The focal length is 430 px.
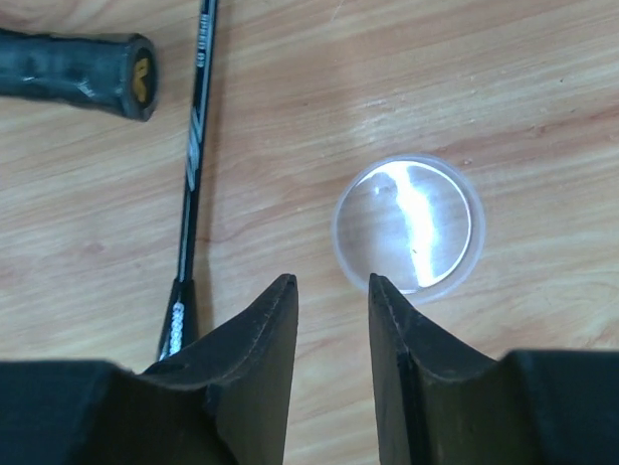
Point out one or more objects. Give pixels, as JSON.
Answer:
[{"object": "small clear round plastic lid", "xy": [409, 226]}]

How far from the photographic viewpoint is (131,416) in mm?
40

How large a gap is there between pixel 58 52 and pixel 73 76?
0.033 feet

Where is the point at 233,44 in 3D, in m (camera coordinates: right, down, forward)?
(-0.031, -0.078, 0.182)

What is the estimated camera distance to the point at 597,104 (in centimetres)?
17.5

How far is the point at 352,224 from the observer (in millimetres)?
193

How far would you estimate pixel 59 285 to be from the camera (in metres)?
0.209

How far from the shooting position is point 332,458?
0.217 meters

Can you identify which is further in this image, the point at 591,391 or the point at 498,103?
the point at 498,103

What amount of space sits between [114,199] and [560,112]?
7.84 inches

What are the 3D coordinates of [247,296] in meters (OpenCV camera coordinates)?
(-0.028, 0.030, 0.203)

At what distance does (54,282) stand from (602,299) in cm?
25.6

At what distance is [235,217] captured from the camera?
19.6cm

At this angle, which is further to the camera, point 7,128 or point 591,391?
point 7,128

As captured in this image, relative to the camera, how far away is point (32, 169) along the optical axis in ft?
0.652

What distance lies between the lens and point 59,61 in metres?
0.155

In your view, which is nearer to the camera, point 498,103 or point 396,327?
point 396,327

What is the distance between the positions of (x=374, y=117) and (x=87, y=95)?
11.0 centimetres
